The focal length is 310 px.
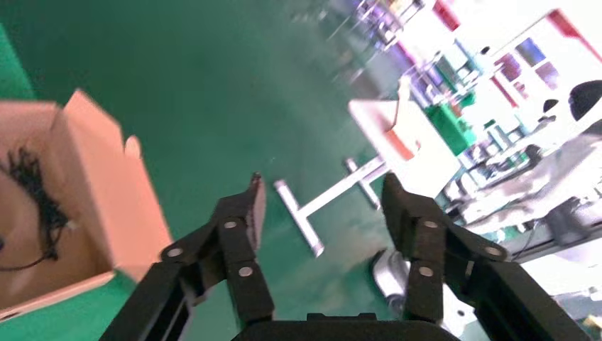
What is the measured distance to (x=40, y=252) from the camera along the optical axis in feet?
1.173

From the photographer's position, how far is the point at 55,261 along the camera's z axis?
36.3 cm

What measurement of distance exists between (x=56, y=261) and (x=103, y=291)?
0.210 ft

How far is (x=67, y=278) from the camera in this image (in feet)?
1.185

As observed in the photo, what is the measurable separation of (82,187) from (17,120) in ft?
0.378

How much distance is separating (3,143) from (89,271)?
0.196 meters

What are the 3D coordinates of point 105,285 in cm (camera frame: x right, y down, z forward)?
(-24.6, 13.9, 38.2)

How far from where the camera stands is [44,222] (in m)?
0.375

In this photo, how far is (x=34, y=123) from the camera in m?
0.414

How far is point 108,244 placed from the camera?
397mm

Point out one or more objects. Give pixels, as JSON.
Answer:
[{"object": "box", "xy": [106, 198]}]

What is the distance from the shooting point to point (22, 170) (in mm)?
388

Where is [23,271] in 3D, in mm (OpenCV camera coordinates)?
(-309, 107, 339)

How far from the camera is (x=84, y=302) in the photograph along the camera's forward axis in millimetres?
362
